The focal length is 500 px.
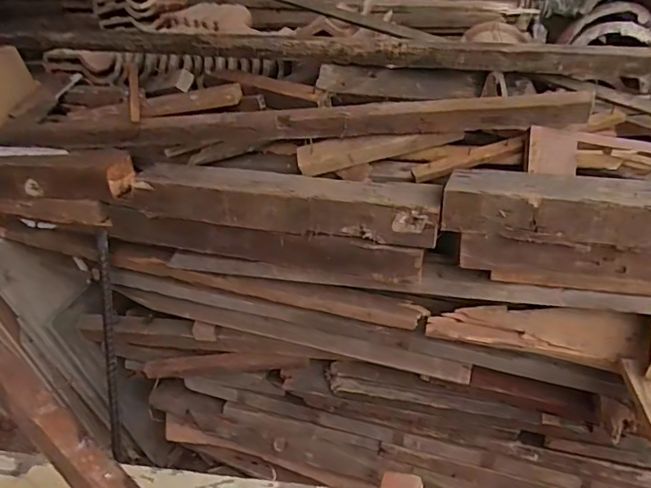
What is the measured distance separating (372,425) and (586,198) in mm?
779

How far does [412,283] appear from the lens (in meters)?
1.00

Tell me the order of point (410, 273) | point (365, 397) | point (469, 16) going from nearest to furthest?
point (410, 273)
point (365, 397)
point (469, 16)

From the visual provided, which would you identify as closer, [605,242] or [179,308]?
[605,242]

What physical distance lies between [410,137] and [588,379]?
2.052 ft

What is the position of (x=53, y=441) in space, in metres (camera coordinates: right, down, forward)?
(-0.348, 0.252, 0.643)

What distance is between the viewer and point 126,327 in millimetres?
1378

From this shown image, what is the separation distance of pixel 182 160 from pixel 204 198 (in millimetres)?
223

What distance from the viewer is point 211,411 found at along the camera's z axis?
4.698 feet

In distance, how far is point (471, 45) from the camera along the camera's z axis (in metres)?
1.08

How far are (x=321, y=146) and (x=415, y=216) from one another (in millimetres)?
295

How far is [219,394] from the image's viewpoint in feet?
4.63

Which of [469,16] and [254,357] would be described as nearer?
[254,357]

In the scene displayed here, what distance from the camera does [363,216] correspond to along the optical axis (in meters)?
0.95

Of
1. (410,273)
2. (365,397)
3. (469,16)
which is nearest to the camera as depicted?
(410,273)

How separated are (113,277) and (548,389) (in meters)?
1.04

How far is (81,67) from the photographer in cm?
170.7

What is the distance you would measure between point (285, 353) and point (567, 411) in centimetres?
67.7

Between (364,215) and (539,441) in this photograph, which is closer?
(364,215)

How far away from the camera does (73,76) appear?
166.1 centimetres

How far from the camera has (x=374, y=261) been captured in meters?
0.99

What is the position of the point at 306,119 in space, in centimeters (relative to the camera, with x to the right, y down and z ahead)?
(-4.1, -26.5, 107.0)

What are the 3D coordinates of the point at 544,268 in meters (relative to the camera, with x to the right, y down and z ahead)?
(0.401, 0.044, 0.921)
